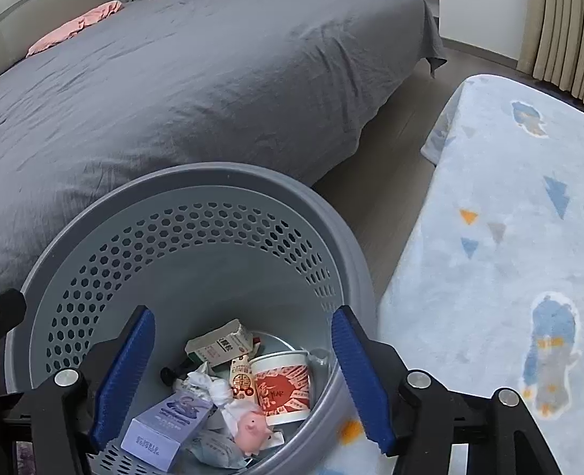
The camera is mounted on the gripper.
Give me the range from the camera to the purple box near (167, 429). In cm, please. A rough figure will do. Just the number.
22
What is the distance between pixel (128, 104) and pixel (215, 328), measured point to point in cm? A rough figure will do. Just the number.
32
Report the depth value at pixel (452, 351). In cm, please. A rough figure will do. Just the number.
17
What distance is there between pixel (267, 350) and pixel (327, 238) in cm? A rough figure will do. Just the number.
25
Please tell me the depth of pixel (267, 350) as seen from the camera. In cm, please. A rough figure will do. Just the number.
41
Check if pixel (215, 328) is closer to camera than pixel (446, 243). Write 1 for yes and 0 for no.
0
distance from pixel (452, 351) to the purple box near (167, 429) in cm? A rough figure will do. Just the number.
22
